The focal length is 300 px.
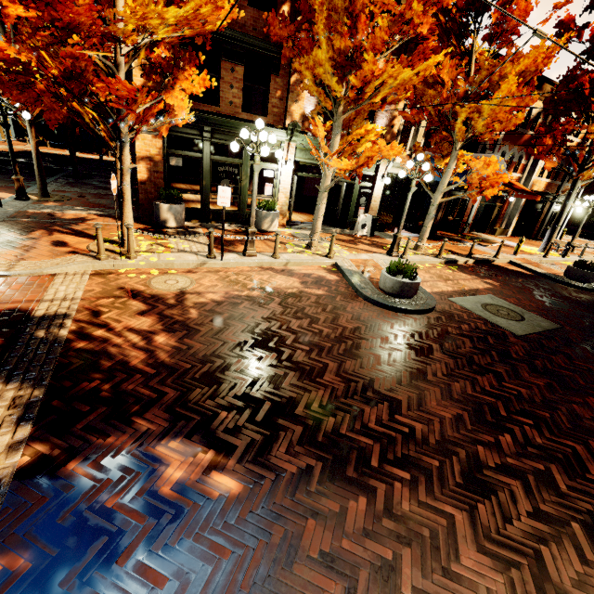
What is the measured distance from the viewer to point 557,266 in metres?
15.2

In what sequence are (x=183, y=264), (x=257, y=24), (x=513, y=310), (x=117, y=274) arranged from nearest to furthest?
(x=117, y=274)
(x=183, y=264)
(x=513, y=310)
(x=257, y=24)

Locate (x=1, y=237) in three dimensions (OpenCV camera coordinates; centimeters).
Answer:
(-791, -160, 795)

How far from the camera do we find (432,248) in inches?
567

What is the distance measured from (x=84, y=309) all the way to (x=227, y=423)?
12.4 feet

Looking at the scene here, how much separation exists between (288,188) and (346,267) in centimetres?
536

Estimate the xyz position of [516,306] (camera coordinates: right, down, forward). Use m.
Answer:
(6.52, 0.29, 8.83)

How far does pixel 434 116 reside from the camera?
11.7 m

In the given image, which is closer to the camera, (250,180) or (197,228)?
(197,228)

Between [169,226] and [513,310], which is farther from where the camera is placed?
[169,226]

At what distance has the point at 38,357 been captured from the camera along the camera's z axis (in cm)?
415

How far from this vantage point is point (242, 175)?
11852 mm

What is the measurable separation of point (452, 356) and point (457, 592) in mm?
3951

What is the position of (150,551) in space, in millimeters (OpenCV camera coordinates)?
(-1177, 2051, 2391)

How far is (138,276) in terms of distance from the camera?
7070 millimetres

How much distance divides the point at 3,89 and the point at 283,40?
679cm

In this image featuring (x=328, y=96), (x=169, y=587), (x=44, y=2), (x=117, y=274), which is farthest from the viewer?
(x=328, y=96)

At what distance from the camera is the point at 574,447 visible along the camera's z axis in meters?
4.07

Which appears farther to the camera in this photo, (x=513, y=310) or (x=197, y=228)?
(x=197, y=228)

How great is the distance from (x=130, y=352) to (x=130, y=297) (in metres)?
1.94

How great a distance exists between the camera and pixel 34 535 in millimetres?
2377

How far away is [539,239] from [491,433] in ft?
85.4

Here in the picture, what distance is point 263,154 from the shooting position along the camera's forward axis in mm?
7484
